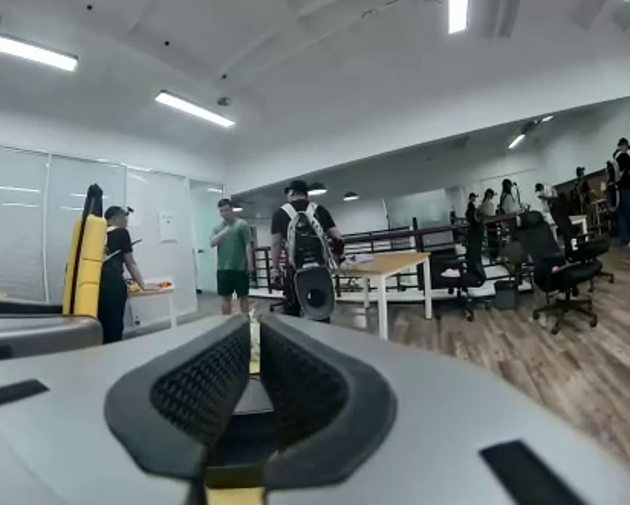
Of pixel (413, 94) and pixel (40, 156), which sits deeper in the scene?
That would be pixel (413, 94).
What's the length of the vector from pixel (413, 58) to pixel (413, 94)?
Looks like 0.58 metres.
Which is nearest the camera out of pixel (49, 104) and pixel (413, 58)?
Should be pixel (49, 104).
distance from camera to pixel (347, 60)?
It's about 2.84 metres away.
